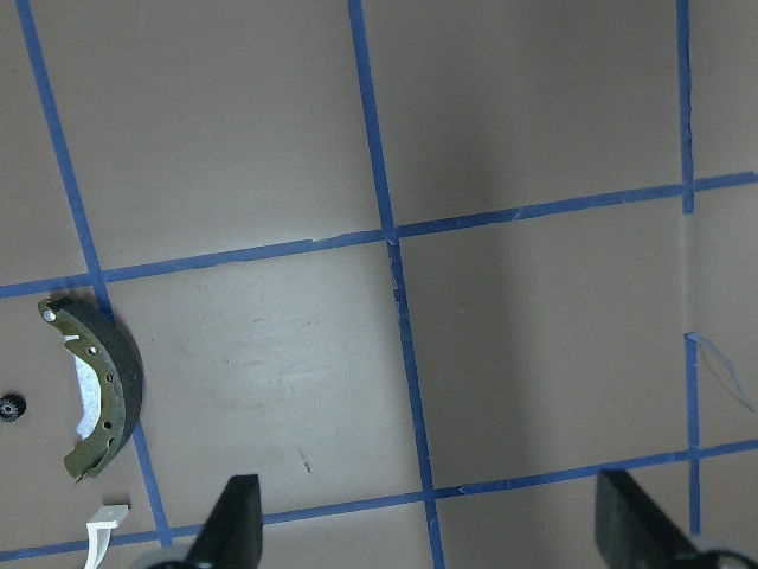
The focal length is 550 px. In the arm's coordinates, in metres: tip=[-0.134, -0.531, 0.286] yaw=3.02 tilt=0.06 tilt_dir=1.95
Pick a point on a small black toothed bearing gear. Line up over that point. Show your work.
Small black toothed bearing gear: at (12, 403)
Spot straight below the gripper: (389, 298)
Offset right in the image ≈ -0.321 m
Offset up in the image ≈ -0.083 m
Image right, in the arm's axes = (cos(yaw), sin(yaw)) = (cos(3.02), sin(3.02)) = (-0.993, 0.121)
Image up, in the arm's axes = (-sin(yaw), cos(yaw)) = (-0.121, -0.993)
Move = offset right × image right + offset up × image up = -0.321 × (-0.993, 0.121) + (-0.083) × (-0.121, -0.993) = (0.329, 0.044) m
New position = tip + move = (-0.134, -0.531) + (0.329, 0.044) = (0.195, -0.487) m
Distance to move = √(0.329² + 0.044²) = 0.332 m
Lined up before the move (within 0.02 m)? 0.332 ≥ 0.02, so no
